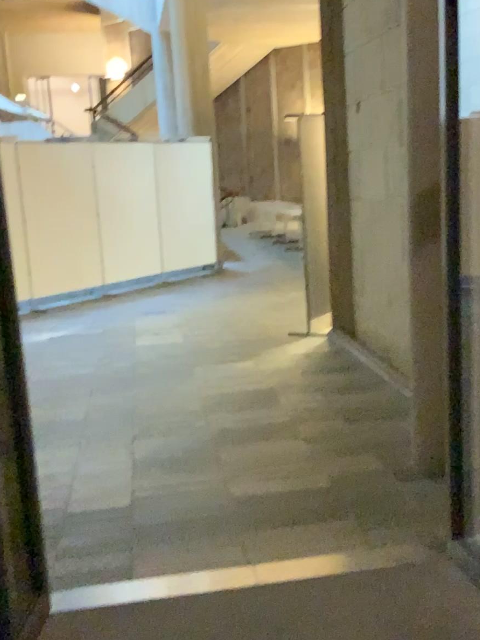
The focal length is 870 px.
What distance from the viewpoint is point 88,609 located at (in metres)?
3.17

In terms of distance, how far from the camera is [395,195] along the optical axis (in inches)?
193

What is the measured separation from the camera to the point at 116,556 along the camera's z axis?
11.7 feet

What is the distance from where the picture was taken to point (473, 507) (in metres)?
3.39

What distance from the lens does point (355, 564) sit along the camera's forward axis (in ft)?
11.1

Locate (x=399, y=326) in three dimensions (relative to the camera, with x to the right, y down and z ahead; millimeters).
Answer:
(888, 38, 4806)

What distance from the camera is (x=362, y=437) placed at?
15.9 ft

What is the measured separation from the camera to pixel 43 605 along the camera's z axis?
3142 millimetres

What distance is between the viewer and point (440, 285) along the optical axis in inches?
148

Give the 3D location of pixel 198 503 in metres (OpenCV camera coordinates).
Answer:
(-0.19, 0.85, 4.07)

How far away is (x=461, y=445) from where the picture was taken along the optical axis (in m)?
3.38
